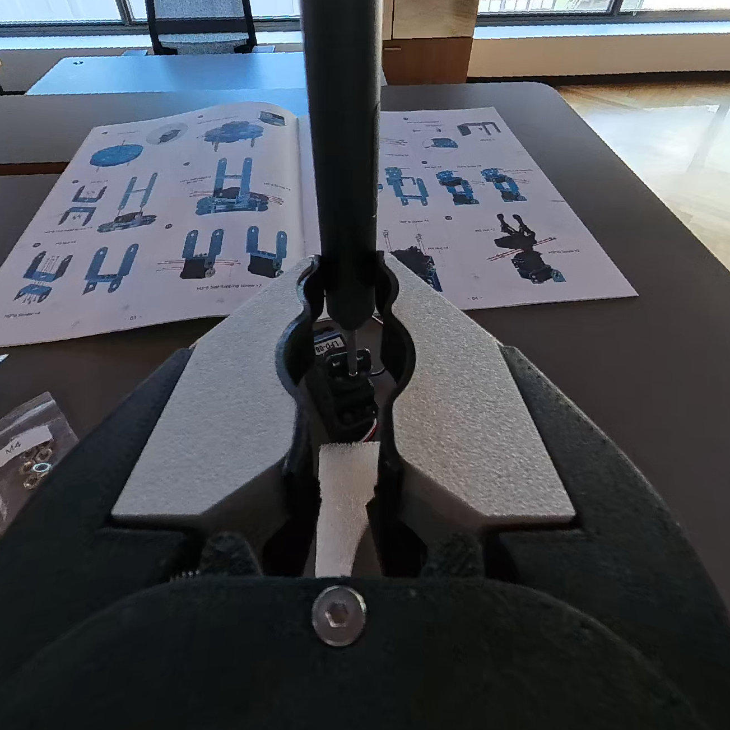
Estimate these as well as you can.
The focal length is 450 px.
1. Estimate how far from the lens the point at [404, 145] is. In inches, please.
~15.7 in
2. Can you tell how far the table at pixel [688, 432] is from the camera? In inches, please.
~9.2 in
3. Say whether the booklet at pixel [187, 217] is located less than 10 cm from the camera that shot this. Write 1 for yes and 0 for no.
0
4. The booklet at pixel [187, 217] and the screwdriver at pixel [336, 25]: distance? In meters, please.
~0.271 m
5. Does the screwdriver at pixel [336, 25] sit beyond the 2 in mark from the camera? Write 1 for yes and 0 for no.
1
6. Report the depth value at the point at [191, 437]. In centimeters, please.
~7.7 cm
